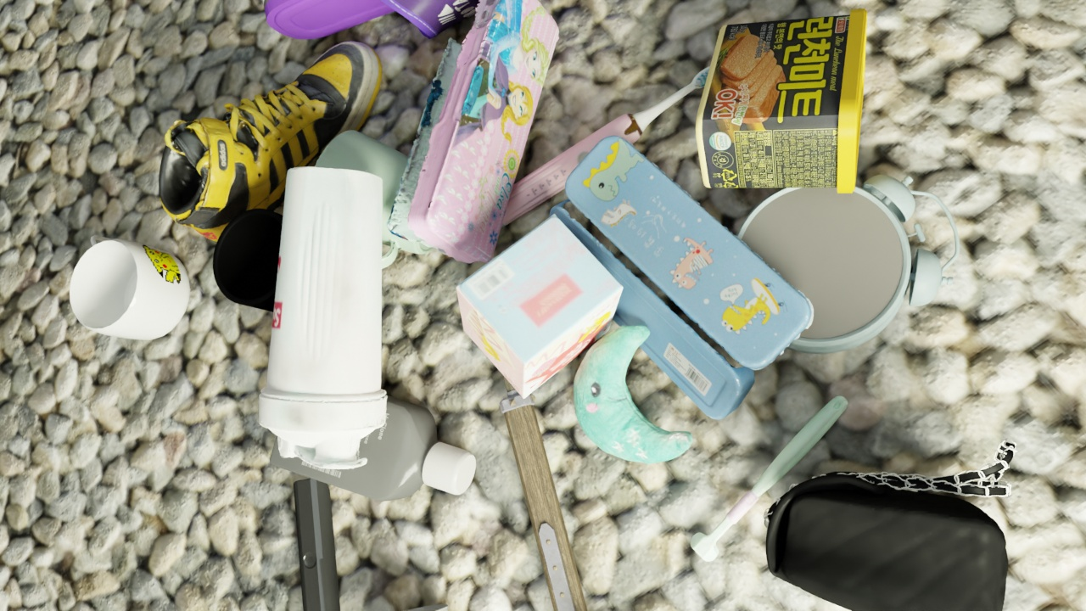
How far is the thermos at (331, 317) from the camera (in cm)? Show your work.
Opposite edges: (323, 167), (323, 469)
Physical size parallel to the image plane ≈ 23.3 cm
Size in pixels = 469 - 167 = 302 px
Focal length ≈ 780 px
Depth = focal length × physical size / size in pixels = 780 × 23.3 / 302 = 60.2 cm
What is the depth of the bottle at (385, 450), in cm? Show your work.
Opposite edges: (272, 465), (463, 449)
Physical size parallel to the image plane ≈ 16.2 cm
Size in pixels = √((463 - 272)² + (465 - 449)²) = 192 px
Depth = focal length × physical size / size in pixels = 780 × 16.2 / 192 = 65.8 cm
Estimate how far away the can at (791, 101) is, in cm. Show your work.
Opposite edges: (780, 20), (780, 188)
Physical size parallel to the image plane ≈ 11.9 cm
Size in pixels = 188 - 20 = 168 px
Depth = focal length × physical size / size in pixels = 780 × 11.9 / 168 = 55.2 cm
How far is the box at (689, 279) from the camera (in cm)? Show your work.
Opposite edges: (568, 177), (775, 359)
Physical size parallel to the image plane ≈ 20.3 cm
Size in pixels = √((775 - 568)² + (359 - 177)²) = 276 px
Depth = focal length × physical size / size in pixels = 780 × 20.3 / 276 = 57.4 cm
